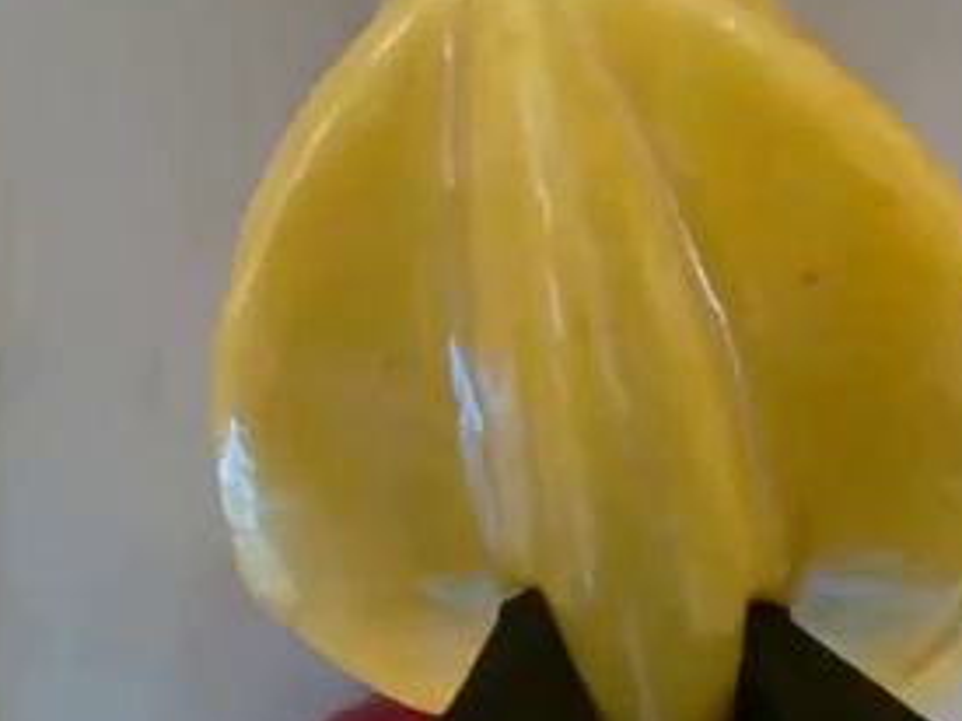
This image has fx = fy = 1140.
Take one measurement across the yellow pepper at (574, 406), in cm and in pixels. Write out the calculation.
Actual span ≈ 7.3 cm
Opposite edges: (309, 640), (897, 122)
Span in pixels = sqrt((897 - 309)^2 + (640 - 122)^2) = 784 px
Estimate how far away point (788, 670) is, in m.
0.087
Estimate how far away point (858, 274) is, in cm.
9.8
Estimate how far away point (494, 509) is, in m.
0.100
